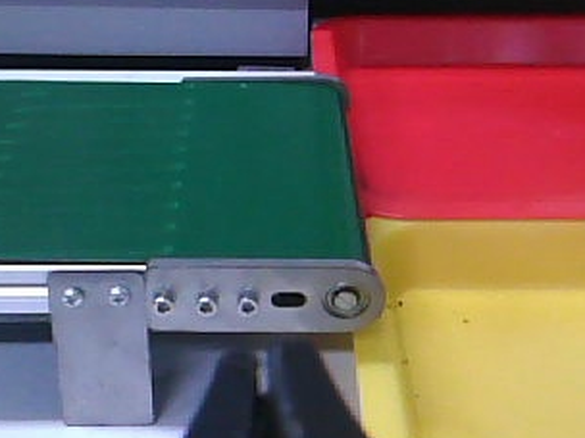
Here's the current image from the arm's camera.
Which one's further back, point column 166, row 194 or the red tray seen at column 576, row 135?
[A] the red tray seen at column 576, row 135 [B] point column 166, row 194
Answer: [A]
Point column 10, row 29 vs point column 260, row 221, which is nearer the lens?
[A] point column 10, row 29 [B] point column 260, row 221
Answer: [B]
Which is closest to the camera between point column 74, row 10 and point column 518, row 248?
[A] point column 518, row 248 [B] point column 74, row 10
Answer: [A]
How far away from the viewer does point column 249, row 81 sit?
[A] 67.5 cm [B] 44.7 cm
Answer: [B]
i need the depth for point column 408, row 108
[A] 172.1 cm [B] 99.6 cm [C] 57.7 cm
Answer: [C]
